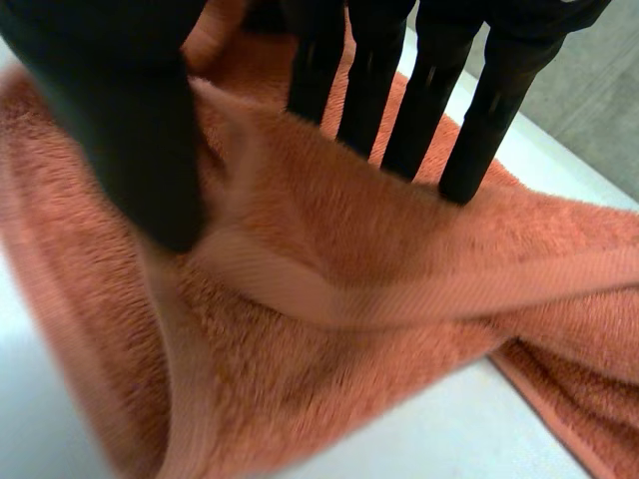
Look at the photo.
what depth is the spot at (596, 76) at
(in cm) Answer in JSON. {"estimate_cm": 58.5}
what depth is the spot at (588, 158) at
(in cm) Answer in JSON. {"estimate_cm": 60.6}
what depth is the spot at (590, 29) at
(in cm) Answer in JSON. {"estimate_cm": 58.1}
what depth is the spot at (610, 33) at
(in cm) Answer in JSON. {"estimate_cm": 56.6}
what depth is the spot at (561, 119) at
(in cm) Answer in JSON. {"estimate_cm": 62.6}
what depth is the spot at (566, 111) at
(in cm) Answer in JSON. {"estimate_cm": 61.9}
